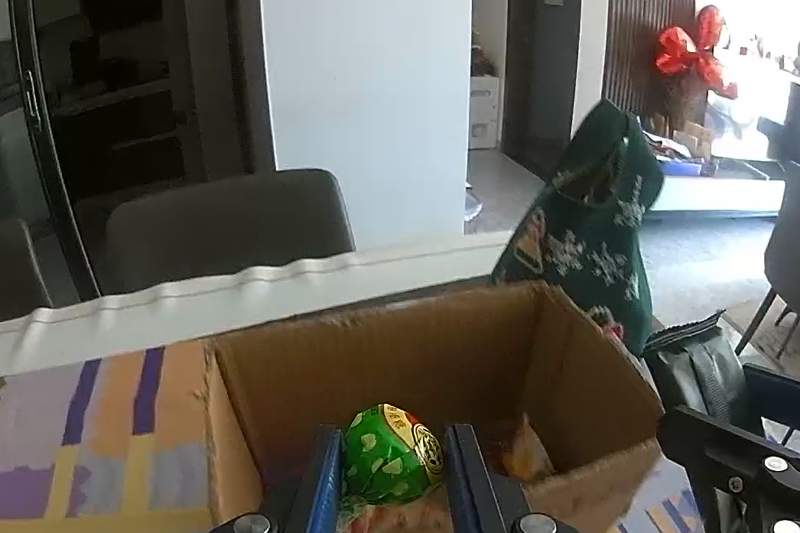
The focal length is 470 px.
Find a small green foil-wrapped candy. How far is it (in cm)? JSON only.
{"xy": [391, 459], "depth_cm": 11.3}
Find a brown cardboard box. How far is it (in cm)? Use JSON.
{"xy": [481, 355], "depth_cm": 34.0}
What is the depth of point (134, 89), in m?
2.541
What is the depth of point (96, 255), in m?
2.175
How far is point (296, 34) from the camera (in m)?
1.089
